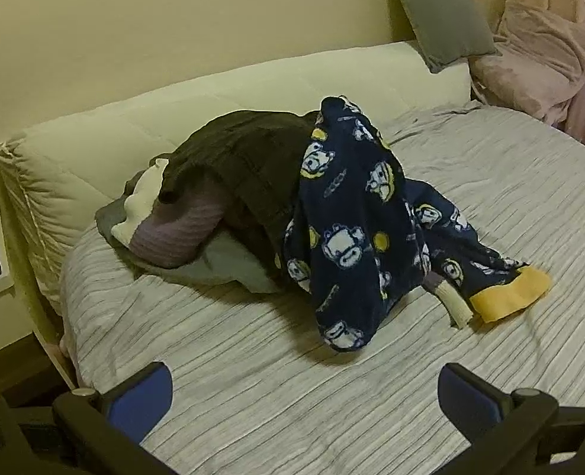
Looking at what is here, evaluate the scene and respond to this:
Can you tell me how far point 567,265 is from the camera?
0.782m

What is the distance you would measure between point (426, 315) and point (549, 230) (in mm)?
419

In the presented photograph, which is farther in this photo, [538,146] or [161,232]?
[538,146]

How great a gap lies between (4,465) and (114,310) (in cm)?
66.9

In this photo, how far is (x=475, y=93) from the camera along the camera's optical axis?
149.7cm

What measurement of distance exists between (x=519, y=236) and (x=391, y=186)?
0.441m

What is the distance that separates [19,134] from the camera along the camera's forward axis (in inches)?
31.09

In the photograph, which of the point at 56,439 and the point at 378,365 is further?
the point at 378,365

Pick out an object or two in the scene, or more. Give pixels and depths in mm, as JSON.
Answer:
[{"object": "dark garment", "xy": [243, 155], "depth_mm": 587}]

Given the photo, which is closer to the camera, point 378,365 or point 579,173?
point 378,365

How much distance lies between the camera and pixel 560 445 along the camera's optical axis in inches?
3.03

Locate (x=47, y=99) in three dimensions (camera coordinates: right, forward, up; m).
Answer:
(-0.545, 0.860, 0.316)

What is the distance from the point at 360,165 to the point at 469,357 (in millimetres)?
338

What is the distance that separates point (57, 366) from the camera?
809 millimetres

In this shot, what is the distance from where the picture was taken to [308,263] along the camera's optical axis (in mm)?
558

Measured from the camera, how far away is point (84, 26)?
84.0 cm

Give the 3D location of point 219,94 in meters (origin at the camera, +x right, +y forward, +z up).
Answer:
(-0.168, 0.992, 0.333)

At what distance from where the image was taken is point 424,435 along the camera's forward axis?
0.524m
